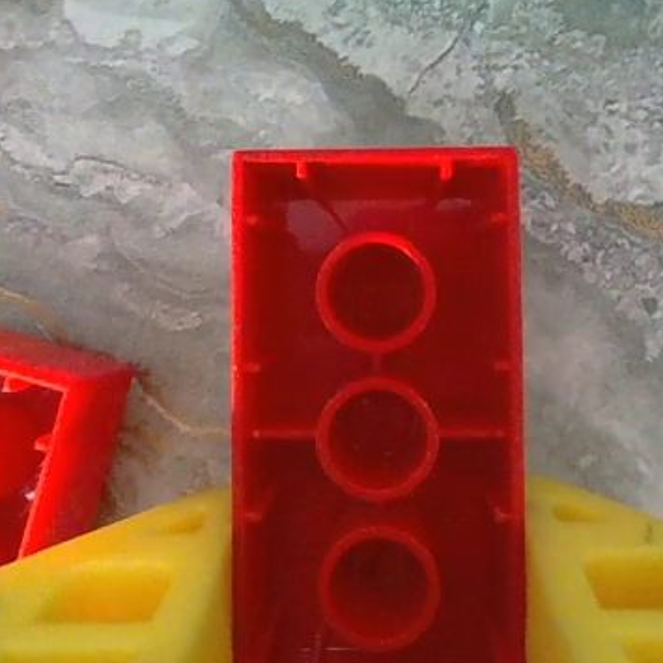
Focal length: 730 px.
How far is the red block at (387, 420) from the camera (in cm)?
7.6
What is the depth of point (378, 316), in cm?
8.0
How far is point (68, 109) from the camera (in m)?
0.107
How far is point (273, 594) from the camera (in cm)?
7.9
